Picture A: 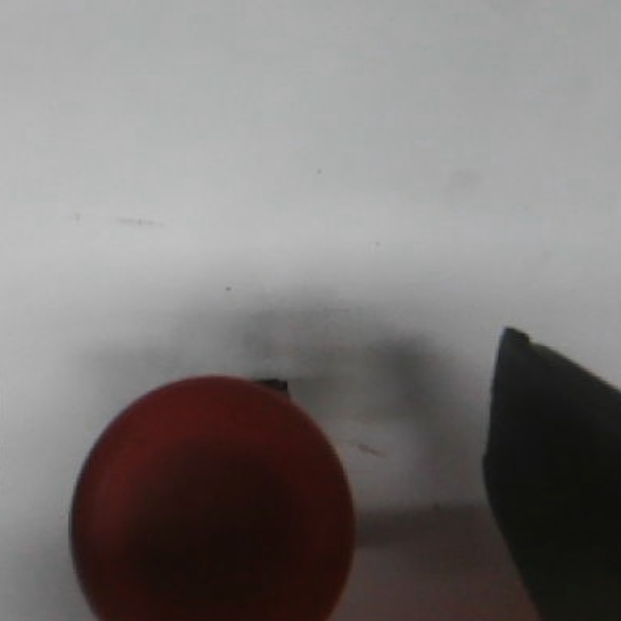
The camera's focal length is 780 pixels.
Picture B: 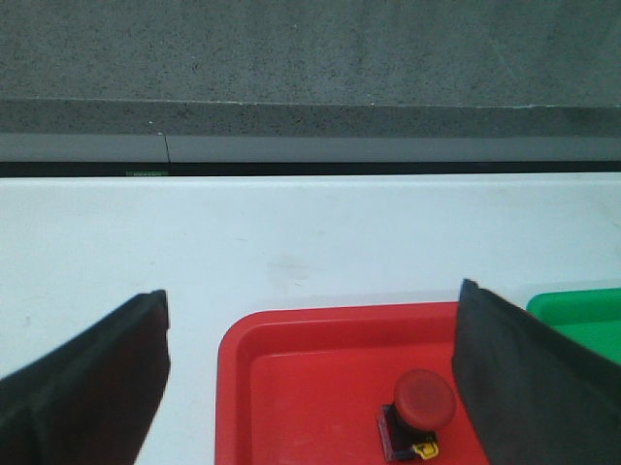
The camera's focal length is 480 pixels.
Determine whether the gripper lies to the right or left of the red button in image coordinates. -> left
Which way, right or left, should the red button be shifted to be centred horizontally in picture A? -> right
